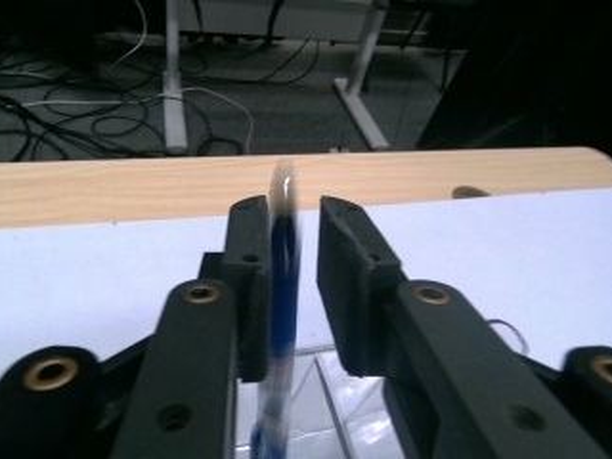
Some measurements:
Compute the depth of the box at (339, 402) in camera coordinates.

0.24 meters

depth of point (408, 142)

1.58 meters

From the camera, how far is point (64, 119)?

1.28 meters

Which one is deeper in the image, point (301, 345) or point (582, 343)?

point (582, 343)

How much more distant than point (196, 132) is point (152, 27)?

0.32 meters

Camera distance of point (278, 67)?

1.78 meters

